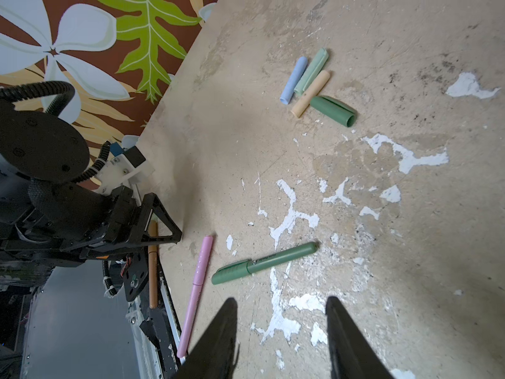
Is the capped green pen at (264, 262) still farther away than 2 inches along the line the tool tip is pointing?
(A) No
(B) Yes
(B)
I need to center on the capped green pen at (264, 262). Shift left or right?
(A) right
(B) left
(B)
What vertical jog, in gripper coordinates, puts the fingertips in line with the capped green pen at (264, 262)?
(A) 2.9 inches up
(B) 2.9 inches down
(B)
